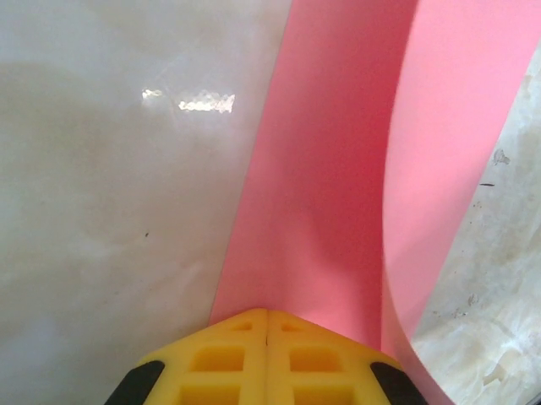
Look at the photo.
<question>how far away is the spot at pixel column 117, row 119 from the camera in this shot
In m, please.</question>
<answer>0.06</answer>
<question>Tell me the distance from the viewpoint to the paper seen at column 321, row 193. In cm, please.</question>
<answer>9</answer>
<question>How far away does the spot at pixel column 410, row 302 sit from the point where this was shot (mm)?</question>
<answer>131</answer>
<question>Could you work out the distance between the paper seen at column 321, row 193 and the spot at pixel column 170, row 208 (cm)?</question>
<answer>4</answer>
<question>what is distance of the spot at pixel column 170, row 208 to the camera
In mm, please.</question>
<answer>71</answer>
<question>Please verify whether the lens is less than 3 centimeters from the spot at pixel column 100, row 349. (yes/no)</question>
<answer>No.</answer>
